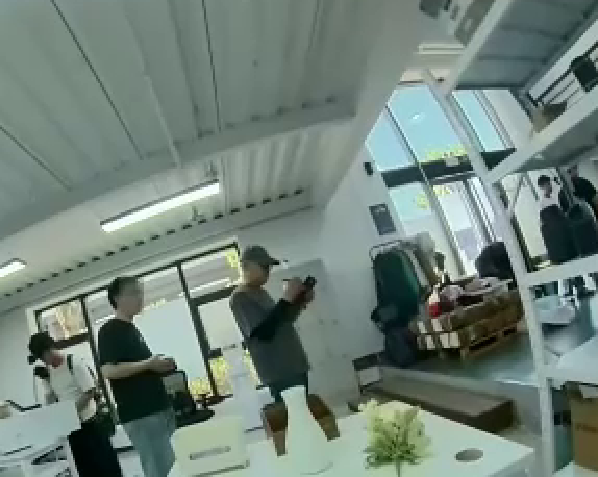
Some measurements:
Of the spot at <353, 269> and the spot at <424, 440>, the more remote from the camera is the spot at <353, 269>.
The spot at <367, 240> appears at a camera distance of 15.5 feet.
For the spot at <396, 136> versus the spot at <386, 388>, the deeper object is the spot at <396, 136>.
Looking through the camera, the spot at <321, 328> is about 12.5 feet away.
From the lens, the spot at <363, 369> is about 13.2 feet away.
